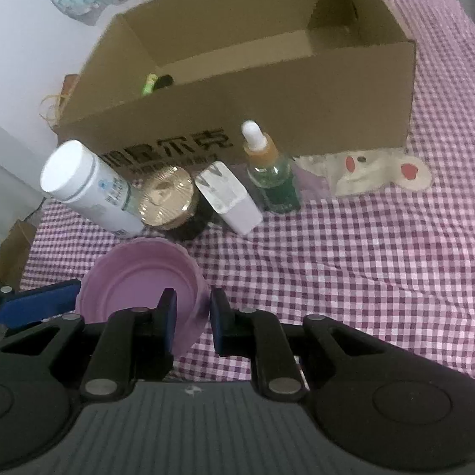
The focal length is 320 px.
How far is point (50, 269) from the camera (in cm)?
35.7
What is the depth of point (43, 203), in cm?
125.6
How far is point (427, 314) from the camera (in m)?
0.166
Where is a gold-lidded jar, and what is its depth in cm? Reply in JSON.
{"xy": [173, 208], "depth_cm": 25.3}
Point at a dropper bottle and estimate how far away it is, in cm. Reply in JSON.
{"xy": [269, 168], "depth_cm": 20.3}
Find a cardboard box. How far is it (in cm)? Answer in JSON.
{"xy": [295, 44], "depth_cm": 32.9}
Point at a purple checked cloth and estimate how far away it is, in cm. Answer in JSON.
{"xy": [430, 272], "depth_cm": 17.6}
